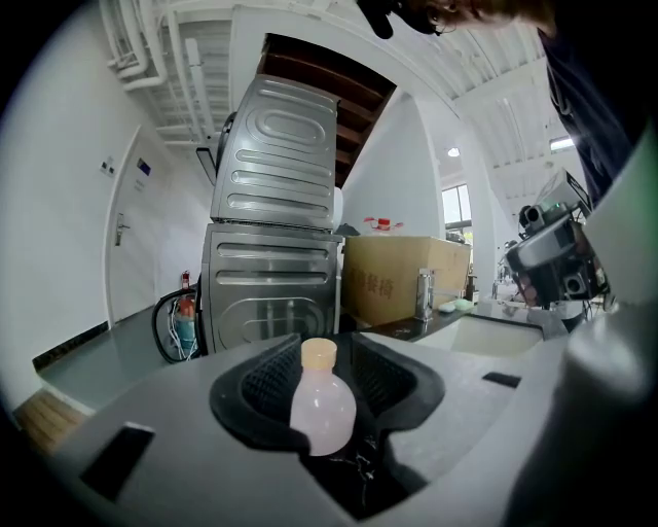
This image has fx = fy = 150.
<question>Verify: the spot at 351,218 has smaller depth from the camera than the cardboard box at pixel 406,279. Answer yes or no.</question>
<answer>no</answer>
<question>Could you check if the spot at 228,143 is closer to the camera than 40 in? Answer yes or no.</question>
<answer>yes</answer>
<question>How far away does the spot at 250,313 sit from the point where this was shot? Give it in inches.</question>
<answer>20.2 in</answer>
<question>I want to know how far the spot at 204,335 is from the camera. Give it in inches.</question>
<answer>17.6 in</answer>
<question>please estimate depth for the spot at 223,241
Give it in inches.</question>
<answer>18.6 in</answer>
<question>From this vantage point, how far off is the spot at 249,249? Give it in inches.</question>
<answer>20.1 in</answer>
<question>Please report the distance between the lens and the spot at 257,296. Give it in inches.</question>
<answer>20.6 in</answer>
